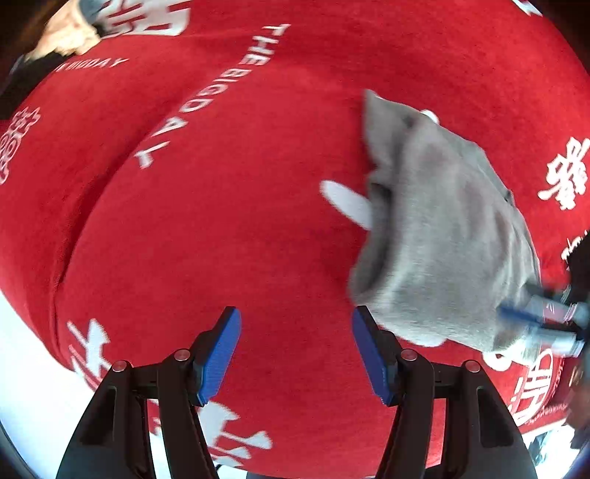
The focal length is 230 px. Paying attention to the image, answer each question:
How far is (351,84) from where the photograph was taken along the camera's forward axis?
0.261 m

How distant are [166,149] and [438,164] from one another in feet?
0.934

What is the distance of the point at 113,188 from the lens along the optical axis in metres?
0.165

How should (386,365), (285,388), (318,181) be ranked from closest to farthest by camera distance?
(386,365), (285,388), (318,181)

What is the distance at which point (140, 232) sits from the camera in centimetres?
15.5

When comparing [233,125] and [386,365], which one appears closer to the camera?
[386,365]

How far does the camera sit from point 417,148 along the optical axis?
213 mm

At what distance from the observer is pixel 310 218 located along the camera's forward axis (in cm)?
17.7

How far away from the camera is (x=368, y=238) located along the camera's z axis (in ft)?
0.572

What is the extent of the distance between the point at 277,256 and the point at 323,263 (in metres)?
0.035

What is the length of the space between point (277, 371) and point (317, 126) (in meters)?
0.226

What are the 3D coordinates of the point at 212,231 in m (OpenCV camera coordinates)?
(-0.061, -0.006, 0.163)

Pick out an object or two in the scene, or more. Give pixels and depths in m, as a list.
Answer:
- red cloth (221, 221): 0.166 m

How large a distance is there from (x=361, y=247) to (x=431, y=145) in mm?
172

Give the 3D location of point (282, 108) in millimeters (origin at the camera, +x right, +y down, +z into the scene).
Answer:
(-14, -142, 220)

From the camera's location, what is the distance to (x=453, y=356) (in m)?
0.165

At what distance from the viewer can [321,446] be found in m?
0.131

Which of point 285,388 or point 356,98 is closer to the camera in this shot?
point 285,388
